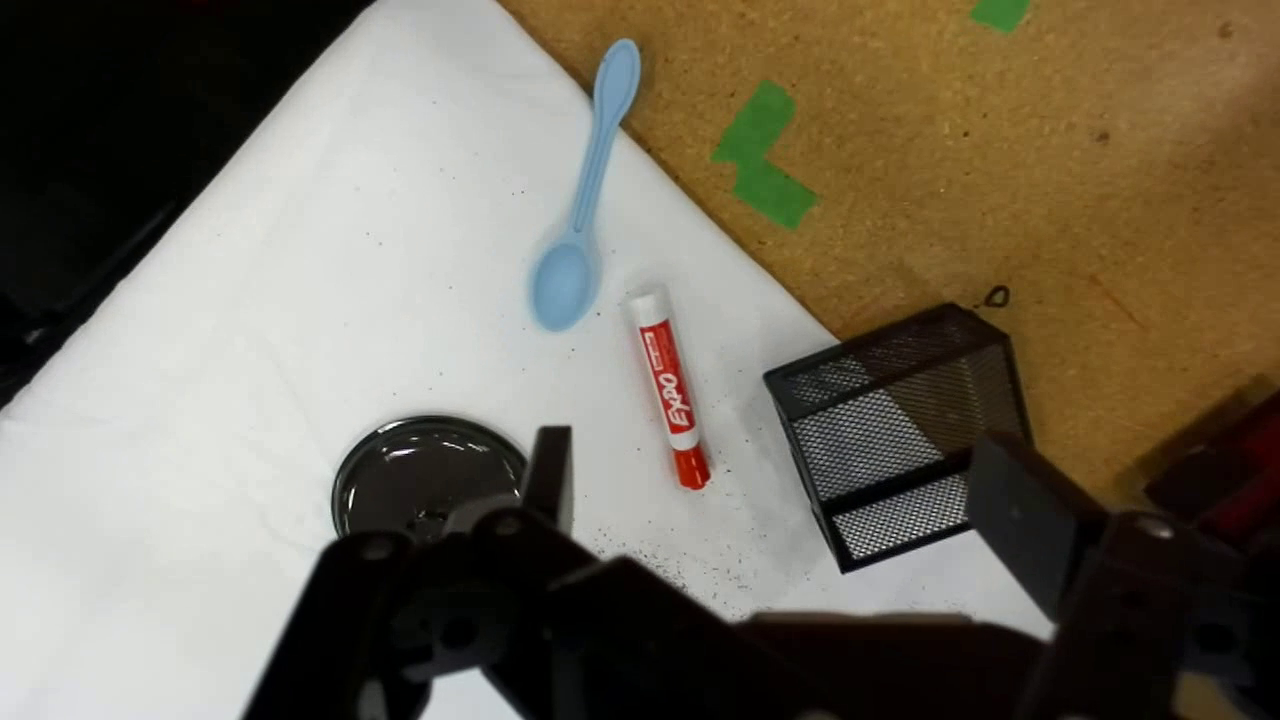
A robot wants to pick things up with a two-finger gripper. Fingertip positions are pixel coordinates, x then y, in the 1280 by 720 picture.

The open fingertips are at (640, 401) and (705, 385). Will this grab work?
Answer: Yes

